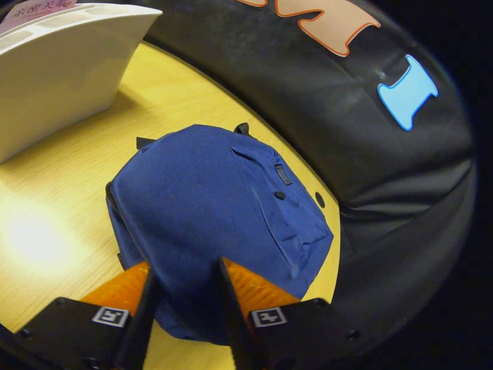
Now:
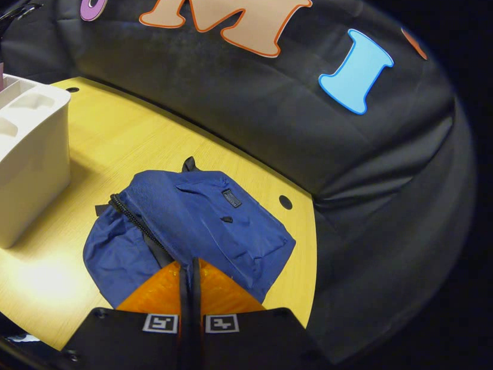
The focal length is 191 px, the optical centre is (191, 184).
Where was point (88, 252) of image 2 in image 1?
[117, 186]
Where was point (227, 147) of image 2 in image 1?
[273, 130]
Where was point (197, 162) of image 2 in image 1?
[249, 130]
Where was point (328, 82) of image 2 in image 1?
[385, 92]
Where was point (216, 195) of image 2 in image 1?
[270, 167]
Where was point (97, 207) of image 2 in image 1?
[139, 139]
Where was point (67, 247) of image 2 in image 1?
[83, 177]
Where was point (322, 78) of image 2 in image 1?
[381, 87]
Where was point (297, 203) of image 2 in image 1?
[328, 204]
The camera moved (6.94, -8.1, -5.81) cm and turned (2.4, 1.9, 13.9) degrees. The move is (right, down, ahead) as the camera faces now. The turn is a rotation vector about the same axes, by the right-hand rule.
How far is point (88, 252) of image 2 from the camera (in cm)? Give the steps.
In image 1: (117, 186)
Lens distortion: too large to triangulate
Estimated depth ≈ 21.8 cm
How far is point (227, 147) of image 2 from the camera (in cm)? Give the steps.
In image 1: (273, 130)
Lens distortion: too large to triangulate
Estimated depth ≈ 60.1 cm
